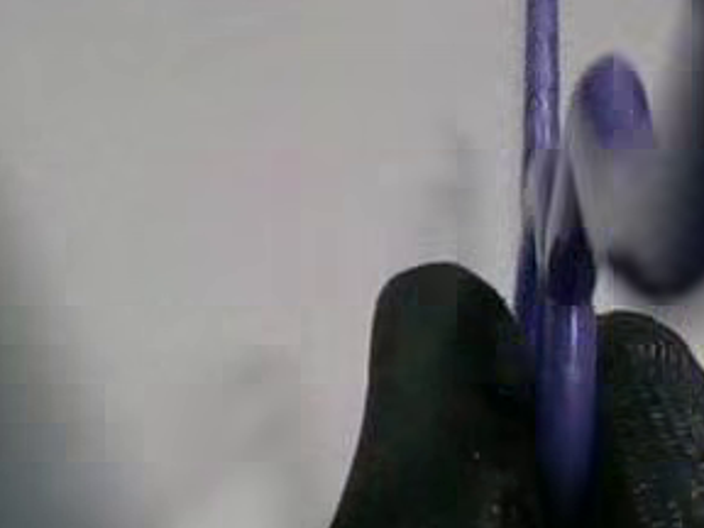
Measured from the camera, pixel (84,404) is 281 millimeters away.
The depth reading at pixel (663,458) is 66 millimeters.
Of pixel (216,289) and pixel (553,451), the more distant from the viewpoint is pixel (216,289).
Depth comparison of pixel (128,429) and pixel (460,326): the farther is pixel (128,429).
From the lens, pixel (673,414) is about 69 millimeters away.
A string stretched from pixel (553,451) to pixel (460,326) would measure 13 millimeters.
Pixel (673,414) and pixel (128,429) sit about 223 millimeters from each other.
